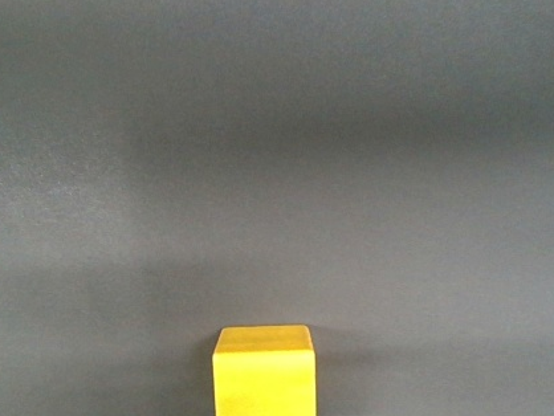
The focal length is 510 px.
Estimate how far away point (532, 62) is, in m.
0.273
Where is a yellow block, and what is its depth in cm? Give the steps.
Location: (264, 363)
Endpoints: (215, 387), (314, 384)
Apparent size = sqrt((314 - 215)^2 + (387 - 384)^2) = 99 px
Real size: about 4.8 cm
Distance = focal length * real size / apparent size = 510 * 4.8 / 99 = 24.7 cm
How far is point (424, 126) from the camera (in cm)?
27.9
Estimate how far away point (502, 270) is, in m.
0.291
